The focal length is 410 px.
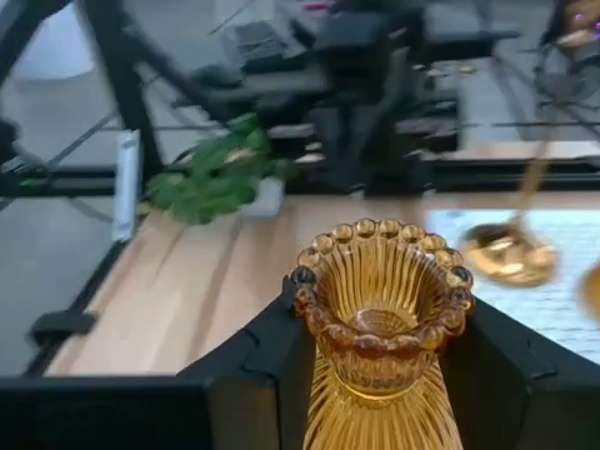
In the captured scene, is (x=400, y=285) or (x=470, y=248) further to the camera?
(x=470, y=248)

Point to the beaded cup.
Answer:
(336,376)

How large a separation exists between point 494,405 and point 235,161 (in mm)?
474

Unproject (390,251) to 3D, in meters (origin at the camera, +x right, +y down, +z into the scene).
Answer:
(0.023, 0.007, 0.100)

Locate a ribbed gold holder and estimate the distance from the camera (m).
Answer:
(380, 314), 0.102 m

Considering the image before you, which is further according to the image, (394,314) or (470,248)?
(470,248)

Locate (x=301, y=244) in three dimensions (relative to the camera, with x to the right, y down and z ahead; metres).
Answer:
(0.004, 0.025, 0.520)

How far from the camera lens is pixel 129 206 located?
55.9cm

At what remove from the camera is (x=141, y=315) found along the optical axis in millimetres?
439

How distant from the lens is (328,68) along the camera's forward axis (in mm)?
313

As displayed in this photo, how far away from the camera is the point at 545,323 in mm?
229

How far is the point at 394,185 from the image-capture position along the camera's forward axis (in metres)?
0.587

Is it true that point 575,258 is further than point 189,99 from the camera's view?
No

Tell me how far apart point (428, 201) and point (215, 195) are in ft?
0.973

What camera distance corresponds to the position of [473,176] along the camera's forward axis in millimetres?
593

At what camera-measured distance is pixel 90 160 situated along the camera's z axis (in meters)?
0.684

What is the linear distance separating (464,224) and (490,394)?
0.261 m

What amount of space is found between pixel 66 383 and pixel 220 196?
19.00 inches

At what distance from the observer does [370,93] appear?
310 millimetres
